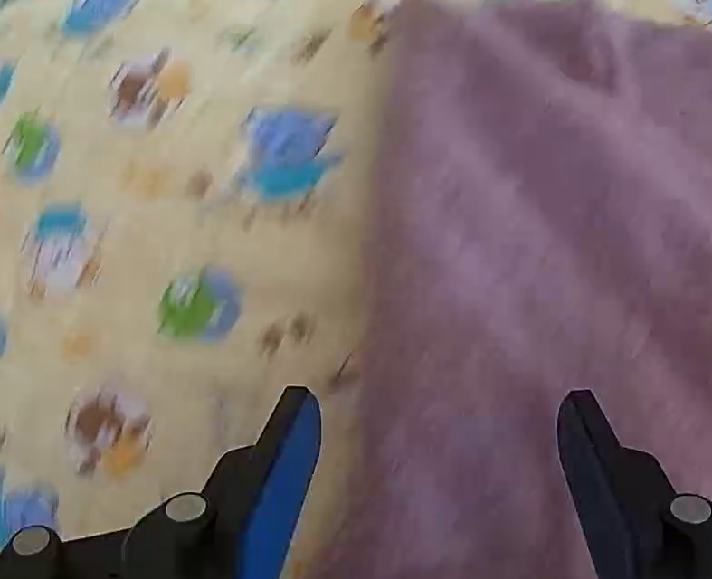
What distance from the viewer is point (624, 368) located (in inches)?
5.97

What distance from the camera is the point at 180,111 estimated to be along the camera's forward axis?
0.708 ft

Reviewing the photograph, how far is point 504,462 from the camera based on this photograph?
144 mm

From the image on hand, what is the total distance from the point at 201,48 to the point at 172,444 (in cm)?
16.3

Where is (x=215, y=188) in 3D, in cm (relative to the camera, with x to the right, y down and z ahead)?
(-5.3, -3.7, 20.4)

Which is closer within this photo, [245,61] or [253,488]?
[253,488]

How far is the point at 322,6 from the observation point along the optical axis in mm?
229

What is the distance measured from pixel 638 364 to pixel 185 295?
15.1 cm

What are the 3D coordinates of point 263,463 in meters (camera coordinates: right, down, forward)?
(-0.016, 0.029, 0.090)

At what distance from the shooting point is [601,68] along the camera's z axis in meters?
0.195

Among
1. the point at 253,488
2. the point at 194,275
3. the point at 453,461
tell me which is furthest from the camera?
the point at 194,275

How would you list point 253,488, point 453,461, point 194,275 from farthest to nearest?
point 194,275 > point 453,461 > point 253,488

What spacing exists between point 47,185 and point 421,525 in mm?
195

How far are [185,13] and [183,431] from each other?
0.173 m

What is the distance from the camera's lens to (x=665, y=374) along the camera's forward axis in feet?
0.491

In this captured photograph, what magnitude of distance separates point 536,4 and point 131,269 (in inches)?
7.82

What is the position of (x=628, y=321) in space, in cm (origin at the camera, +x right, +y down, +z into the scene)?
(8.2, 1.1, 15.8)

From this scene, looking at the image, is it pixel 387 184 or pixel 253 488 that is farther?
pixel 387 184

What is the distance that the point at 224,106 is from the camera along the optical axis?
0.704 ft

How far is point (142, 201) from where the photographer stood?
0.206 metres

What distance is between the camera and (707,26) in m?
0.199

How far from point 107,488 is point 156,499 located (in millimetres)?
19
